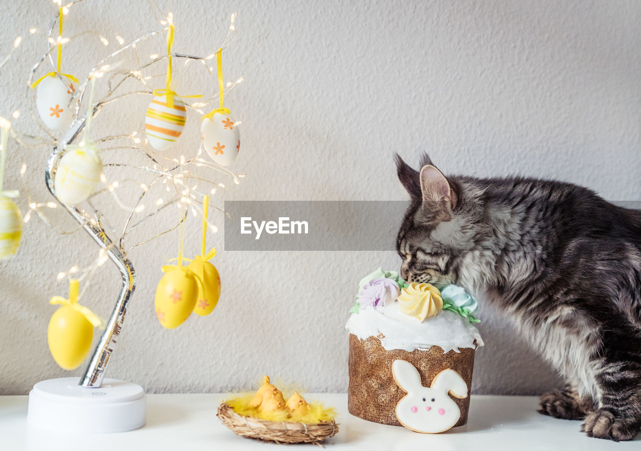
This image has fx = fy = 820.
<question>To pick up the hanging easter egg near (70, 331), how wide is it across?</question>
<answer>3.9 centimetres</answer>
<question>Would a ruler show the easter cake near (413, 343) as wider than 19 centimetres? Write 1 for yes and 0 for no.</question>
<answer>0</answer>
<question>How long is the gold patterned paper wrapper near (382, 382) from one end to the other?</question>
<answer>11.8 centimetres</answer>
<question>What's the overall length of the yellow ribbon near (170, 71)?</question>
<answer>7.4 centimetres</answer>
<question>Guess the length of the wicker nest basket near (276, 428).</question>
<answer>10.2 centimetres</answer>
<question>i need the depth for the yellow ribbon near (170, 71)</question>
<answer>72.9 centimetres</answer>
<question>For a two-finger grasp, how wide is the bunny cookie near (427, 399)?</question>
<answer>6.7 centimetres</answer>
